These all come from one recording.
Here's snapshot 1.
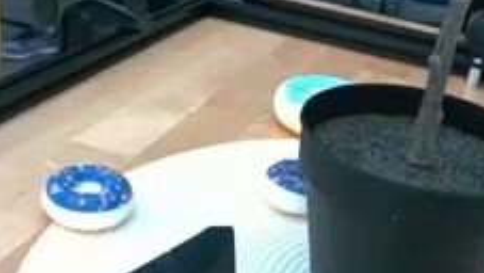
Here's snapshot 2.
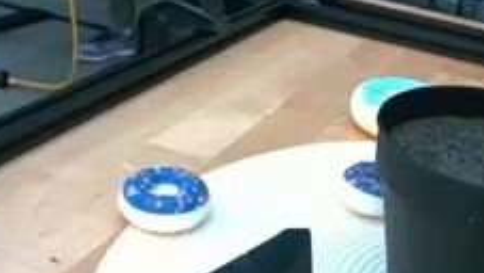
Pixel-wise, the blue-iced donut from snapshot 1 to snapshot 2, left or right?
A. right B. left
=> A.
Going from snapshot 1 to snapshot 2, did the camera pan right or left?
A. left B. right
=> A.
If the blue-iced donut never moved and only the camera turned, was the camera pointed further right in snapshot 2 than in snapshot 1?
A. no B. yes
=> A.
